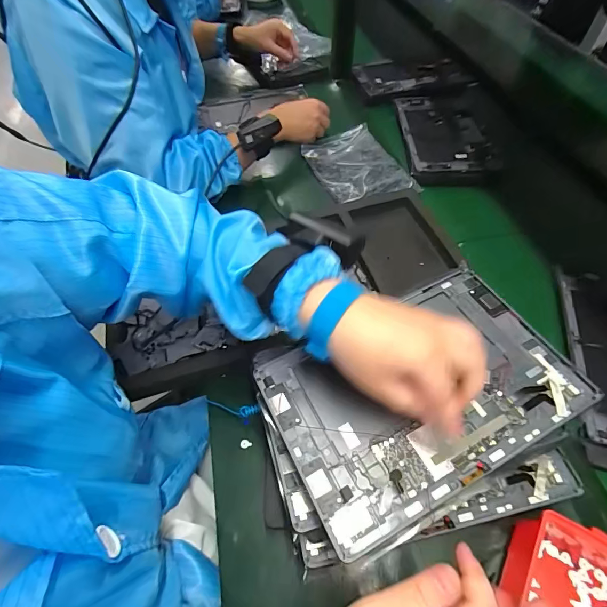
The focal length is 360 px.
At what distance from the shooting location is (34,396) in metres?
0.227

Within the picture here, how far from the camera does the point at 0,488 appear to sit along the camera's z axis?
0.157 meters

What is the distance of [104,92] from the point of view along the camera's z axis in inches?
19.03

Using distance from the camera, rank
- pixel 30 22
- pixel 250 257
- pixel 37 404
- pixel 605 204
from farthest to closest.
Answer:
pixel 605 204
pixel 30 22
pixel 250 257
pixel 37 404

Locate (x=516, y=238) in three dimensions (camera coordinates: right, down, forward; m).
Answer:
(0.329, -0.100, 0.563)

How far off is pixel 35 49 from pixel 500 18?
128.3cm

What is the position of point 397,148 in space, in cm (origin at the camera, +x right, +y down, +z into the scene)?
(17.8, -29.4, 69.1)

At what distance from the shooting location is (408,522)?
267 millimetres

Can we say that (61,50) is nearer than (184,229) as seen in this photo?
No

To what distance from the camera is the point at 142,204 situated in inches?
11.99

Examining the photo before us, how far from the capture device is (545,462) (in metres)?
0.338

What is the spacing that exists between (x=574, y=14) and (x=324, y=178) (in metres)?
0.874

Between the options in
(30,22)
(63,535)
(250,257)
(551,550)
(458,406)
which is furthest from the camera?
(30,22)

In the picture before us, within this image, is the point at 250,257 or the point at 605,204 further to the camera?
the point at 605,204

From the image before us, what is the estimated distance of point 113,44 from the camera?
474 millimetres

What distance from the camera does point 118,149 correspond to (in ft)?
1.724

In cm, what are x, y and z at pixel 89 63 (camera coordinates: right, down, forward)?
(-26.9, -30.1, 45.7)

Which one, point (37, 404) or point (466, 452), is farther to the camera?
point (466, 452)

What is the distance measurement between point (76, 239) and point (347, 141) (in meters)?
0.587

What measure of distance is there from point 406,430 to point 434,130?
62.7cm

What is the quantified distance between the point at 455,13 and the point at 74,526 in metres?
1.547

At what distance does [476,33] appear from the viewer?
1.044 meters

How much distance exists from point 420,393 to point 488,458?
0.095 metres
